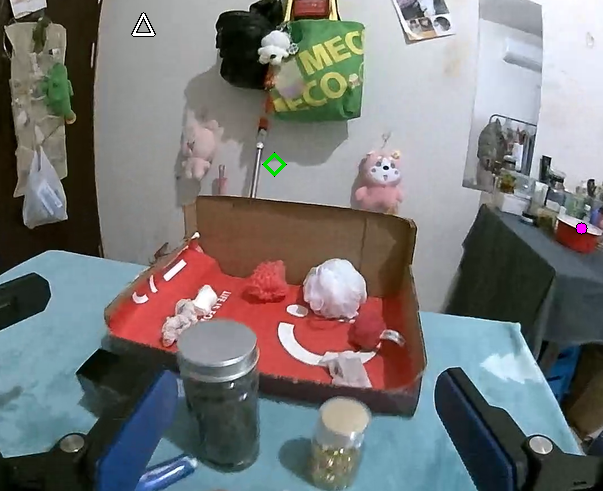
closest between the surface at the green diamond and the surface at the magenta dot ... surface at the magenta dot
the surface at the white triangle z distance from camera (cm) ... 128
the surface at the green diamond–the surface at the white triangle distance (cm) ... 97
